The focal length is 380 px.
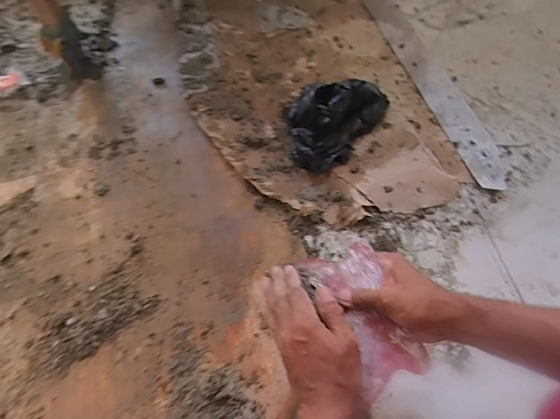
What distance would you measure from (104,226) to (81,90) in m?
0.41

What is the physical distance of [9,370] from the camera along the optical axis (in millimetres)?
601

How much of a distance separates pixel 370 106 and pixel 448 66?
28.7cm

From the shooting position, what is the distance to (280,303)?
17.70 inches

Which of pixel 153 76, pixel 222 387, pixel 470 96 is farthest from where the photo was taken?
pixel 153 76

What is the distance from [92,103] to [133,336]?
1.923 ft

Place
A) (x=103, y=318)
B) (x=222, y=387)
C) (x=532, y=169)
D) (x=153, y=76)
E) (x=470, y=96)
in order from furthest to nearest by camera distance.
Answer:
1. (x=153, y=76)
2. (x=470, y=96)
3. (x=532, y=169)
4. (x=103, y=318)
5. (x=222, y=387)

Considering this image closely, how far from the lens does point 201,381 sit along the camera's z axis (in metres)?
0.57

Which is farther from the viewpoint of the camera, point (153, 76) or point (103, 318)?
point (153, 76)

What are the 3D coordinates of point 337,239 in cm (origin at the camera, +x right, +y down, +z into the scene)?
(10.5, 5.5, 69.5)

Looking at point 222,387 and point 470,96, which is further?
point 470,96

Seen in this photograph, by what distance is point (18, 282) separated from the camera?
67.7 centimetres

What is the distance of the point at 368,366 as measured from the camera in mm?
436

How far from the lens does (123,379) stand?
23.05 inches

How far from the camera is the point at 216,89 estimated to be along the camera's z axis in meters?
0.89

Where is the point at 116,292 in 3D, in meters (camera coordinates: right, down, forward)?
(-0.281, 0.142, 0.656)

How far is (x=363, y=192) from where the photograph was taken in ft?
2.37

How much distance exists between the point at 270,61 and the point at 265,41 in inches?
2.02

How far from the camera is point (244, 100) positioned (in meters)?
0.87

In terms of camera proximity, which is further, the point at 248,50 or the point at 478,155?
the point at 248,50

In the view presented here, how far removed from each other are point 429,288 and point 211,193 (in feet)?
1.52

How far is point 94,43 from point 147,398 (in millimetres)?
903

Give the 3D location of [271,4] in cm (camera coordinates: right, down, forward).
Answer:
(-2.5, -58.4, 108.3)
